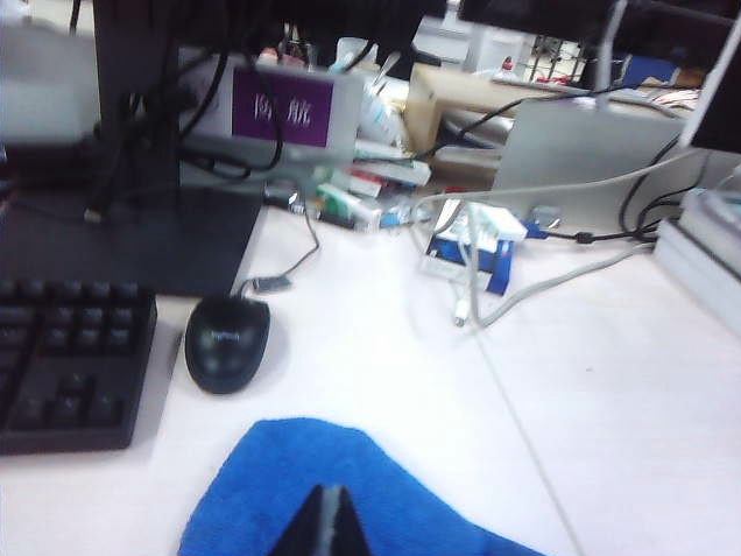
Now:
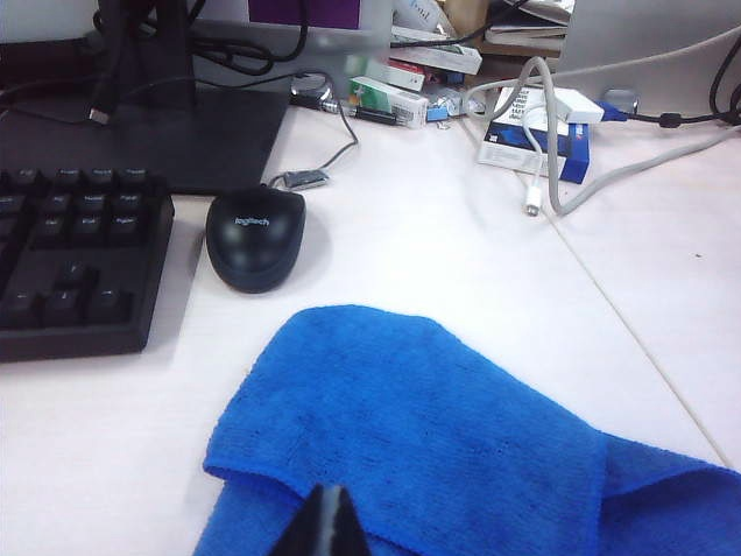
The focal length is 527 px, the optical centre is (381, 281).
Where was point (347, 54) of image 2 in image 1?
[315, 164]
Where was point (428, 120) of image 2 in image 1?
[381, 226]
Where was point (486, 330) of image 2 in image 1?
[410, 435]
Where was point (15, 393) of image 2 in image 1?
[22, 483]
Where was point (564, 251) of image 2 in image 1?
[482, 361]
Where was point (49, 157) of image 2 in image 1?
[47, 255]
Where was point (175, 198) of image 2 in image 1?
[158, 299]
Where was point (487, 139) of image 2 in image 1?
[428, 253]
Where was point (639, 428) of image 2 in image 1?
[519, 525]
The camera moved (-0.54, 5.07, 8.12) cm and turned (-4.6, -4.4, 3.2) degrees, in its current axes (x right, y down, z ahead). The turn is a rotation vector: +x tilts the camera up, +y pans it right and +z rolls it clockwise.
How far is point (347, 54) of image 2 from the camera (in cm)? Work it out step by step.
In image 1: (315, 164)
Lens distortion: small
Without the rotation = (315, 164) rotated by (4.6, 4.4, -3.2) degrees = (347, 123)
Disparity in y = 123 - 54 = 69 px
Pixels from centre = 123 - 281 = -158 px
Depth = (focal length * move down - pixels from centre * move ahead) / disparity = (527 * 5.07 - (-158) * 8.12) / 69 = (2671.89 - (-1282.96)) / 69 = 3954.85 / 69 = 57.3 cm
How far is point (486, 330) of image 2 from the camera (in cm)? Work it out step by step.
In image 1: (410, 435)
Lens distortion: small
Without the rotation = (410, 435) rotated by (4.6, 4.4, -3.2) degrees = (457, 388)
Disparity in y = 388 - 330 = 58 px
Pixels from centre = 388 - 281 = 107 px
Depth = (focal length * move down - pixels from centre * move ahead) / disparity = (527 * 5.07 - 107 * 8.12) / 58 = (2671.89 - 868.84) / 58 = 1803.05 / 58 = 31.1 cm
